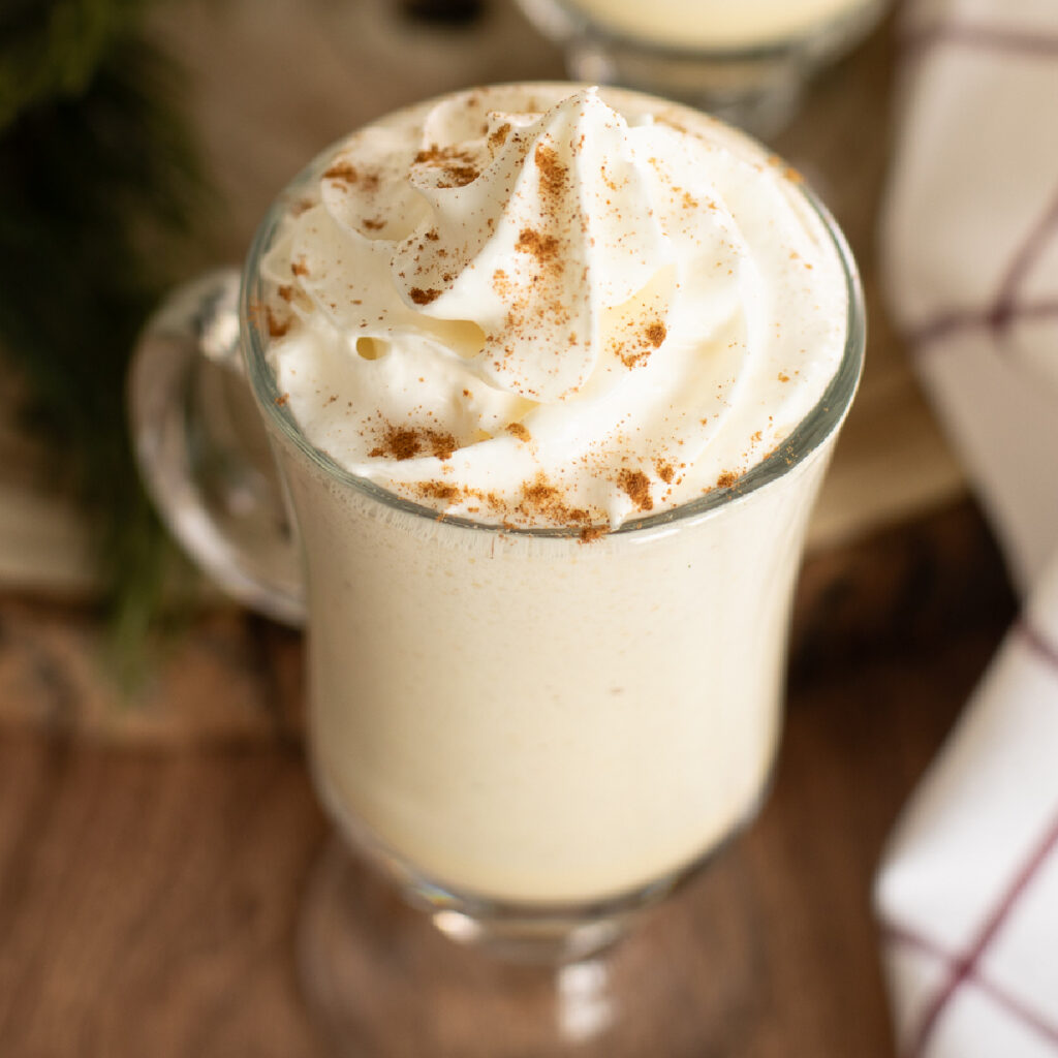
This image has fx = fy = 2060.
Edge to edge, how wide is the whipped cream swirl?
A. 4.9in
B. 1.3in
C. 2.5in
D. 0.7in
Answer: C. 2.5in
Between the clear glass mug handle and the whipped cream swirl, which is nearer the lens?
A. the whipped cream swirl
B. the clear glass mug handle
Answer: A. the whipped cream swirl
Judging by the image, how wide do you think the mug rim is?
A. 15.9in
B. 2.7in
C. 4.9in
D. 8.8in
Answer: B. 2.7in
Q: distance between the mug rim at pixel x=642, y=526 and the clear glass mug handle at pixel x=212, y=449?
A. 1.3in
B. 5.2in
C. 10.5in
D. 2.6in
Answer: B. 5.2in
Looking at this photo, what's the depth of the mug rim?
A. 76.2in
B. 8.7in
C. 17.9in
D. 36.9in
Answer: B. 8.7in
